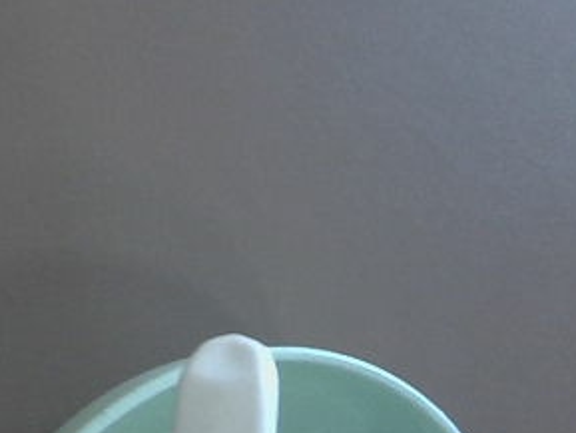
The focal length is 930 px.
(1) what is distance of point (128, 188) to the camera
Solution: About 24.3 cm
(2) how far between point (264, 426) and point (128, 188)
Solution: About 10.8 cm
(3) Depth to point (551, 310), please.
Solution: About 30.8 cm
